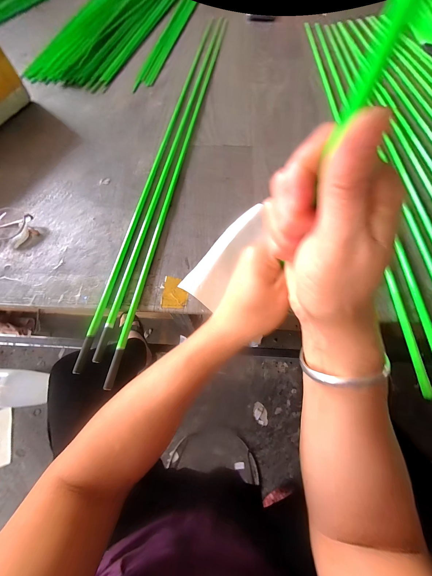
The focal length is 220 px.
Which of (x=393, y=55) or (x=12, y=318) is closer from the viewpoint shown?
(x=393, y=55)

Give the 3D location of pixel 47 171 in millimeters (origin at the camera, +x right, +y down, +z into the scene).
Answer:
(-295, -205, 389)

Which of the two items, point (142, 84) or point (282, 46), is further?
point (282, 46)

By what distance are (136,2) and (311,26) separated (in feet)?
1.556

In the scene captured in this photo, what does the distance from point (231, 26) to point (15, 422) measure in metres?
1.514

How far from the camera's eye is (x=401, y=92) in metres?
0.438

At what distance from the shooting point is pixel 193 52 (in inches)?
20.63

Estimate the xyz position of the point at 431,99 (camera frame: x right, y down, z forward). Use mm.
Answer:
(421, -367, 432)

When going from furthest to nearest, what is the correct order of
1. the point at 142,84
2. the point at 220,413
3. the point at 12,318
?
the point at 12,318 > the point at 220,413 > the point at 142,84

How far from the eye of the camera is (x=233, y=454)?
836 mm

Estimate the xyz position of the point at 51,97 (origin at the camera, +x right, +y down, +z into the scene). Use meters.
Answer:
(-0.339, -0.394, 0.457)

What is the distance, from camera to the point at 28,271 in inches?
12.08

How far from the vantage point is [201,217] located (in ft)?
1.102

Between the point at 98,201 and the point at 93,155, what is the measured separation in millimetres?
114

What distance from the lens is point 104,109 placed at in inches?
18.00

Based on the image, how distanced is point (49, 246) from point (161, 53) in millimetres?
556

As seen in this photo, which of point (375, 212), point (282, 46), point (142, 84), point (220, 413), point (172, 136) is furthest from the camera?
point (220, 413)

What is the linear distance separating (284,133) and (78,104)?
1.404ft

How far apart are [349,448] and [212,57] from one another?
745 mm

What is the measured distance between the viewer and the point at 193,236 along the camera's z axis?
321 millimetres

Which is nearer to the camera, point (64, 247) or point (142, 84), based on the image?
point (64, 247)

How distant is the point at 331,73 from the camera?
1.582 feet

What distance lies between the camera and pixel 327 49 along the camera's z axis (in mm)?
518
